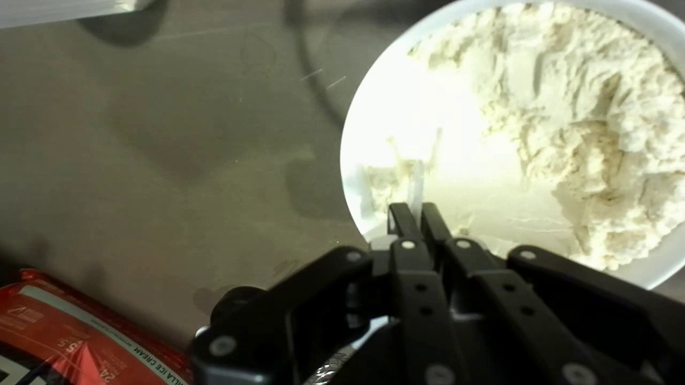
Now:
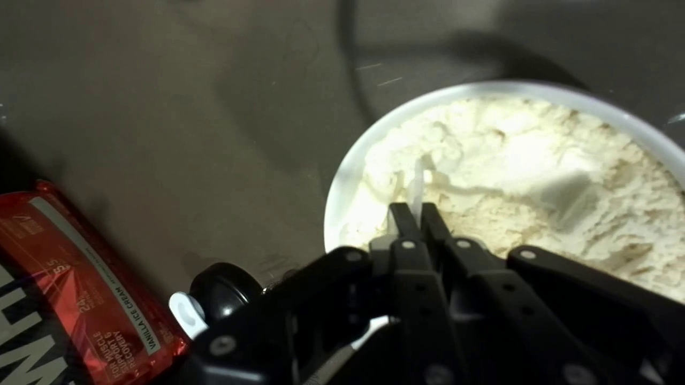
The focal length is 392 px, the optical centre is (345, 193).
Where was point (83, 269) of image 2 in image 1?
[95, 341]
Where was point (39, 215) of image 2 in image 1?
[34, 302]
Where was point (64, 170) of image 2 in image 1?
[46, 251]
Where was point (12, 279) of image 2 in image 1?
[27, 371]
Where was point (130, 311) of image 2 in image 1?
[155, 367]
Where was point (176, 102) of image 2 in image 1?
[148, 147]
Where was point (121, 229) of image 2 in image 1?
[122, 290]
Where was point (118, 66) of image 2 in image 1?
[79, 129]
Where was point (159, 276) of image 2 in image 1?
[176, 325]
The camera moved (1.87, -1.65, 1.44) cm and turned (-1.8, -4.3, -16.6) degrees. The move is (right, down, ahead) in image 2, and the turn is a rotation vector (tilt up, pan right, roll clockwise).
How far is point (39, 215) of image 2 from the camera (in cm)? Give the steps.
Match in image 1: (34, 302)
Lens distortion: small
Without the rotation = (34, 302) rotated by (1.8, 4.3, 16.6) degrees = (65, 200)
Disparity in x = 65 − 39 = 26 px
Pixels from centre = 65 − 345 = -280 px
Depth = (focal length × move right − pixels from centre × move ahead) / disparity = (392 × 1.87 − (-280) × 1.44) / 26 = (733.04 − (-403.2)) / 26 = 1136.24 / 26 = 43.7 cm
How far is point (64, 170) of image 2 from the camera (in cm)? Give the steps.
Match in image 1: (46, 251)
Lens distortion: small
Without the rotation = (46, 251) rotated by (1.8, 4.3, 16.6) degrees = (88, 157)
Disparity in x = 88 − 64 = 24 px
Pixels from centre = 88 − 345 = -257 px
Depth = (focal length × move right − pixels from centre × move ahead) / disparity = (392 × 1.87 − (-257) × 1.44) / 24 = (733.04 − (-370.08)) / 24 = 1103.12 / 24 = 46.0 cm
